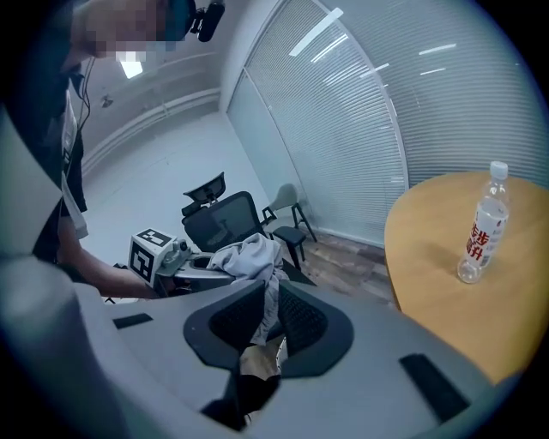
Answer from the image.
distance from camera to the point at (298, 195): 1450 millimeters.
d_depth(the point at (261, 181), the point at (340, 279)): 1500 millimeters.
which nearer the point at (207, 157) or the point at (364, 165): The point at (364, 165).
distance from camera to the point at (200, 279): 179 millimeters.
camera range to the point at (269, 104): 1189 millimeters.
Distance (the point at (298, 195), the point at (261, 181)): 1267 millimeters.
